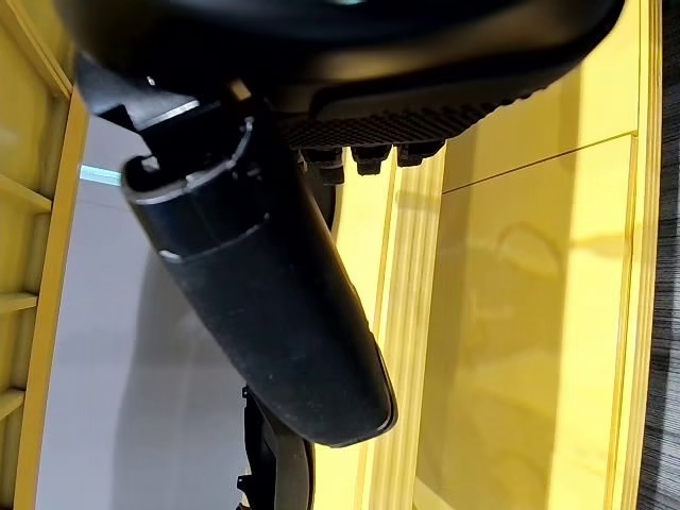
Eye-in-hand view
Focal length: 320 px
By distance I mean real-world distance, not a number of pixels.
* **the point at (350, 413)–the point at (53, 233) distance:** 0.59m
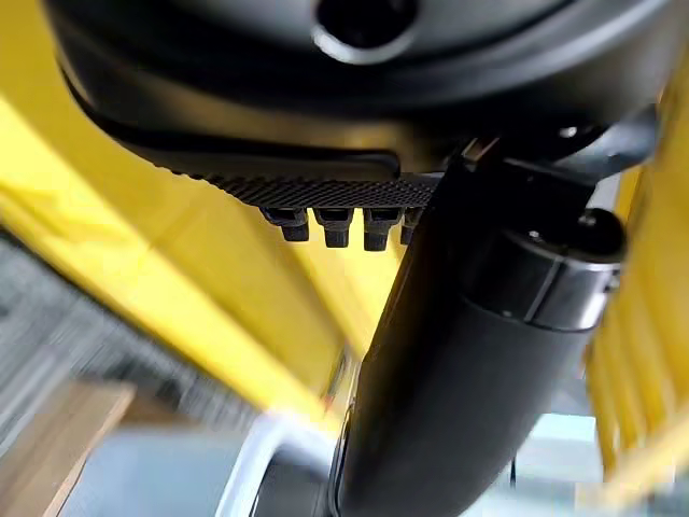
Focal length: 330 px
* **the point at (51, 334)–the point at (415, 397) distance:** 0.75m
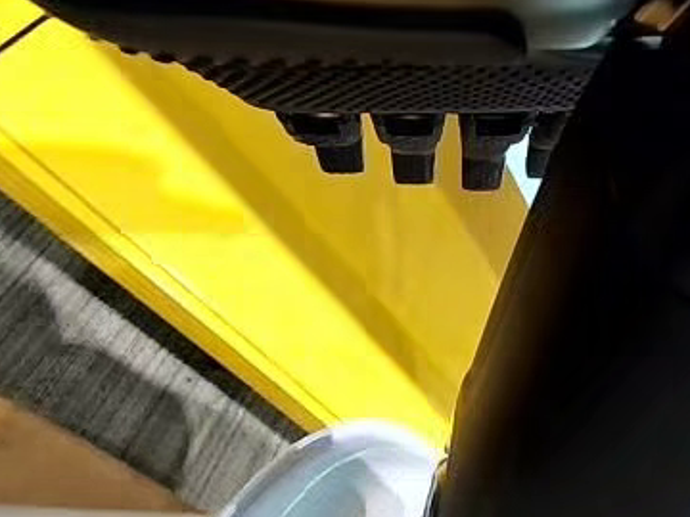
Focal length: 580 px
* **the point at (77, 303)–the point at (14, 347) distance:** 0.06m
